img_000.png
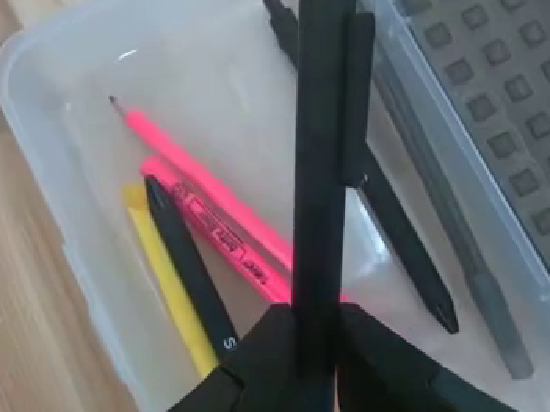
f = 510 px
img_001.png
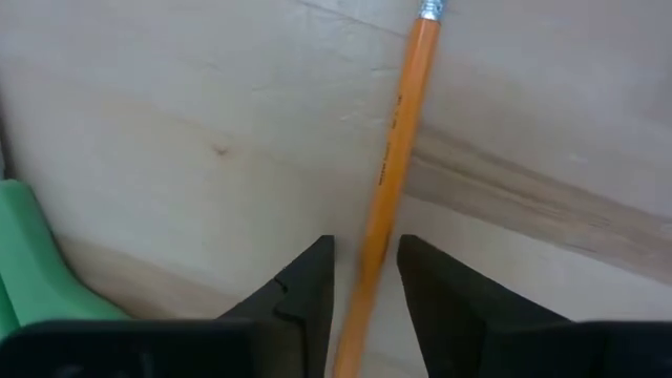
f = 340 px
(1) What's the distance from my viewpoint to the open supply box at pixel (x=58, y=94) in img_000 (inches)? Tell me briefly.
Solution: About 8.1 inches from the camera.
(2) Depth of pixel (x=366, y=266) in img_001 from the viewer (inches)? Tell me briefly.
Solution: I'd estimate 4.1 inches.
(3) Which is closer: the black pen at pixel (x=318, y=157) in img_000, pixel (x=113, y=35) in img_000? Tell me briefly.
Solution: The black pen at pixel (x=318, y=157) in img_000, I think.
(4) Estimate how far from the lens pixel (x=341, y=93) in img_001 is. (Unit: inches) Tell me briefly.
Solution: I'd say 3.8 inches.
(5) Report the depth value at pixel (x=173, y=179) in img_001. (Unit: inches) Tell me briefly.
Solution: I'd say 4.1 inches.
